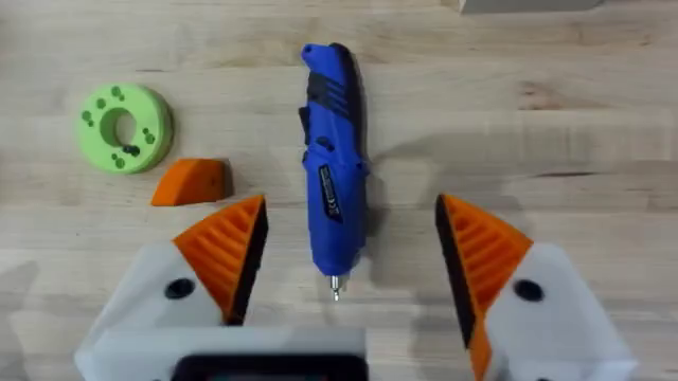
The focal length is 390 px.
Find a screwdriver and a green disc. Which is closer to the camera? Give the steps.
Screwdriver: at (331, 158), depth ≈ 32.7 cm
Green disc: at (125, 128), depth ≈ 39.0 cm
Compare the depths: 32.7 < 39.0
Closer to the camera: screwdriver
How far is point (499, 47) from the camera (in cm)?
35.1
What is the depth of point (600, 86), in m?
0.342
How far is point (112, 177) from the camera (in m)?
0.394
